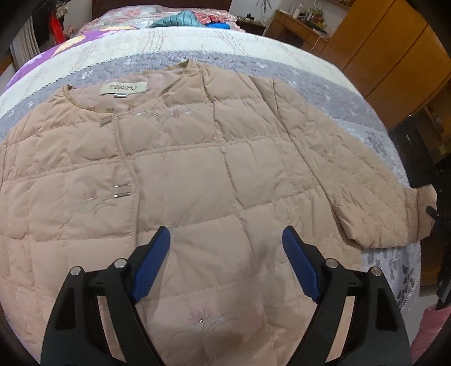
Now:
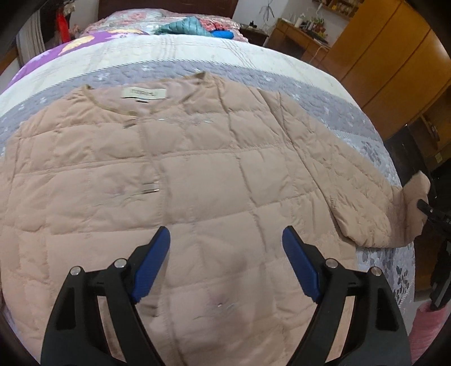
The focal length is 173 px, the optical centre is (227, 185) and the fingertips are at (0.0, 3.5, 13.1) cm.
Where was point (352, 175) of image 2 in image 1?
[357, 169]
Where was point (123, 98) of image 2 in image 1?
[101, 95]
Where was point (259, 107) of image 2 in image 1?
[249, 94]
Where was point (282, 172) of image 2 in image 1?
[275, 166]
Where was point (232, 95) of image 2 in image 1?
[219, 82]
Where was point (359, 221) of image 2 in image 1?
[366, 220]
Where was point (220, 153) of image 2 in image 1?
[202, 148]
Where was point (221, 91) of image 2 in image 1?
[206, 79]
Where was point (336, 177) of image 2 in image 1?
[339, 172]
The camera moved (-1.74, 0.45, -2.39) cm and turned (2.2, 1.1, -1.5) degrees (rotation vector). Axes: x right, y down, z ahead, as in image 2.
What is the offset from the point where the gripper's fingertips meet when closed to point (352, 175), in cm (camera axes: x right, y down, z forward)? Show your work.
In image 1: (357, 169)
Lens distortion: too large to triangulate
Depth by eye ~ 22.7 cm
Right of the camera ~ 20.4 cm
Down from the camera ~ -1.6 cm
Offset = (right, down, depth) - fingertips = (20.4, -1.6, 22.7) - (0.0, 3.5, 13.1) = (20.4, -5.1, 9.6) cm
If I closed now, would that point be between the fingertips? no
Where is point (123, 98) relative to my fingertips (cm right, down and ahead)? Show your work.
In image 1: (101, 95)
Lens distortion: too large to triangulate
Depth by eye ~ 17.3 cm
Right of the camera ~ -13.5 cm
Down from the camera ~ -11.2 cm
Offset = (right, down, depth) - fingertips = (-13.5, -11.2, 17.3) - (0.0, 3.5, 13.1) = (-13.5, -14.7, 4.2) cm
If I closed now, would that point be between the fingertips? no
